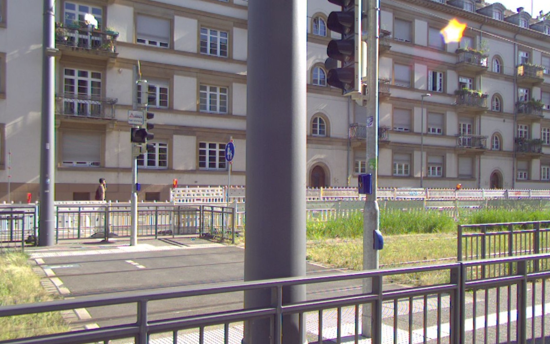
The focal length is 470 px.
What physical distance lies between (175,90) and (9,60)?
813 centimetres

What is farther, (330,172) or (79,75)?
(330,172)

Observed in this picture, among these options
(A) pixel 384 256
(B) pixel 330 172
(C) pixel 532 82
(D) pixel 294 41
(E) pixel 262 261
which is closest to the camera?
(D) pixel 294 41

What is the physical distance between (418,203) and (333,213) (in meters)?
4.37

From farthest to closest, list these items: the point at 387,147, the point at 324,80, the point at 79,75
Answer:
the point at 387,147 > the point at 79,75 > the point at 324,80

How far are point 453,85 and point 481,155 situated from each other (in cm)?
637

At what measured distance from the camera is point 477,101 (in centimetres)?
3883

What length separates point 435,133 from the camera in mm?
37126

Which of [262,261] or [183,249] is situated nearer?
[262,261]

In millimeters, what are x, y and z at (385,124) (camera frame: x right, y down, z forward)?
(7864, -3293, 34186)

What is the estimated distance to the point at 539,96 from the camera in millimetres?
45181

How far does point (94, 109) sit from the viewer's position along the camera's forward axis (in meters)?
24.1

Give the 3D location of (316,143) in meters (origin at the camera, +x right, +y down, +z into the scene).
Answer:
(2.69, -1.75, 30.93)

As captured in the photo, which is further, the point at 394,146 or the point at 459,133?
the point at 459,133

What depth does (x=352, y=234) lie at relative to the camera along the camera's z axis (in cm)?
1470

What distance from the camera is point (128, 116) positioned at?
12.0m

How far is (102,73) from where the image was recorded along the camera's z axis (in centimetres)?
2377

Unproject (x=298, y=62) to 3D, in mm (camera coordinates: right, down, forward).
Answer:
(124, -575, 2598)

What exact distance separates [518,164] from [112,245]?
41074mm

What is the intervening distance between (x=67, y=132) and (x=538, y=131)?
4119 centimetres

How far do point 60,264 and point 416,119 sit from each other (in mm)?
31611

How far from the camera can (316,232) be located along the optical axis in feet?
48.1

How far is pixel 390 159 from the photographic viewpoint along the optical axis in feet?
113
